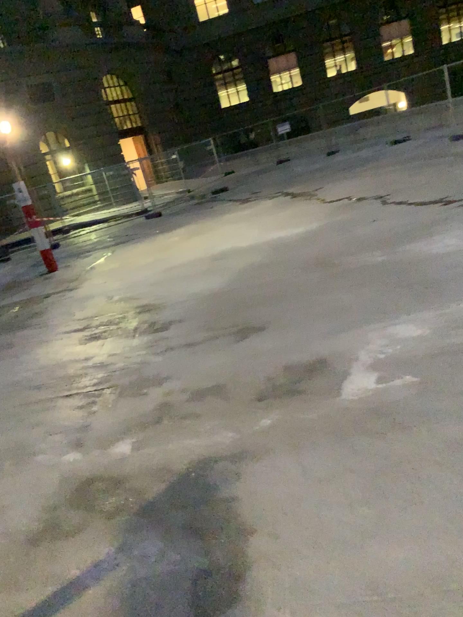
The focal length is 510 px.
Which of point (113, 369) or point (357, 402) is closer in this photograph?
point (357, 402)

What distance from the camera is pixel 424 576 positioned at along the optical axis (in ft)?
5.72

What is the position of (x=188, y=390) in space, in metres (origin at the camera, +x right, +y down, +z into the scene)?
(-0.30, 0.63, 3.64)

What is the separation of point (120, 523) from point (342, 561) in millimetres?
1077

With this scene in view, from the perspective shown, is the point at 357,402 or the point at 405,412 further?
the point at 357,402

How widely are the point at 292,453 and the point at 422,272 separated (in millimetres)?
2770

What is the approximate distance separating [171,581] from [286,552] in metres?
0.47

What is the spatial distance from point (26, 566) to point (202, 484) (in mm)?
863

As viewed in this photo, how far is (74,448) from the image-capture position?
325 cm

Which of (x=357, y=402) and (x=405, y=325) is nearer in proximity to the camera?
(x=357, y=402)

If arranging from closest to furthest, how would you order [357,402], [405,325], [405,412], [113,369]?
[405,412] → [357,402] → [405,325] → [113,369]

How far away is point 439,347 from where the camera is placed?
3277 mm

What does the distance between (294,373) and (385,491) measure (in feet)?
4.47

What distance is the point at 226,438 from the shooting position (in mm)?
2896

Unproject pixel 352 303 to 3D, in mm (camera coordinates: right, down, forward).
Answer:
(1054, 17, 4449)

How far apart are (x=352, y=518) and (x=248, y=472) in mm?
620

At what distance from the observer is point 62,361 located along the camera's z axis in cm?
493

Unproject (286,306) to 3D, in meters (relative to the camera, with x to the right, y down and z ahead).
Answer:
(0.53, 0.04, 4.83)

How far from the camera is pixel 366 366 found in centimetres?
330

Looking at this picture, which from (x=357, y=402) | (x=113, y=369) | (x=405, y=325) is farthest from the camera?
(x=113, y=369)

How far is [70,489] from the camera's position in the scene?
281 centimetres

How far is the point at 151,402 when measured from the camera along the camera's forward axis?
3602mm

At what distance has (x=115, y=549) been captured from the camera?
88.8 inches
